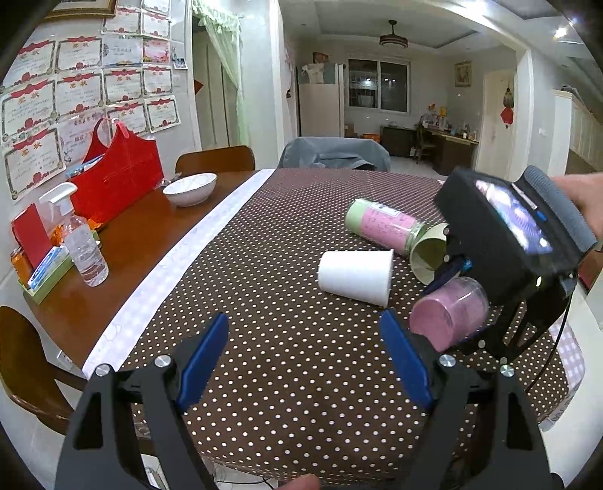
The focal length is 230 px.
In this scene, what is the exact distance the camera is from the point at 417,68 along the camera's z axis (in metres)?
3.371

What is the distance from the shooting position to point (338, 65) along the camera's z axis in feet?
9.206

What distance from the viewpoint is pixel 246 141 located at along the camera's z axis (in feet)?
7.223

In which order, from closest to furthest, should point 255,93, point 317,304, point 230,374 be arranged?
1. point 230,374
2. point 317,304
3. point 255,93

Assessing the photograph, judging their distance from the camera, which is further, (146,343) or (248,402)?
(146,343)

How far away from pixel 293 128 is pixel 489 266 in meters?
3.427

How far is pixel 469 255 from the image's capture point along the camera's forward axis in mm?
101

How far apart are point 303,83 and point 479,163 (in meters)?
3.285

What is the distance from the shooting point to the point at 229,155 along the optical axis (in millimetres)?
968

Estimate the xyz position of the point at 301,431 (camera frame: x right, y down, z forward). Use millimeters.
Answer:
(-2, 159, 161)

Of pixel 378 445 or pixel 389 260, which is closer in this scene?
pixel 378 445

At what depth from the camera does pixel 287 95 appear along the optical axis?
233.8cm

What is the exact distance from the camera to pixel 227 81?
5.908 ft

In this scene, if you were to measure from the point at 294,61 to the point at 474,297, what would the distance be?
3.933m

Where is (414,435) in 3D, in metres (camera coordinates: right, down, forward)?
(0.102, 0.167, 0.144)

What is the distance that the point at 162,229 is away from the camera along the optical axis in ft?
1.604

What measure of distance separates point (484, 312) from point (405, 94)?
5480 mm

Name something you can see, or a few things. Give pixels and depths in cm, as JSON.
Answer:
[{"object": "polka-dot bench", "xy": [263, 339], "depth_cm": 24.9}, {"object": "pink cup", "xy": [446, 316], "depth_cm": 17.8}, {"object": "white paper cup", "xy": [354, 277], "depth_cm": 26.3}, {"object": "pink-and-green tumbler", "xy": [383, 225], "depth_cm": 35.4}]
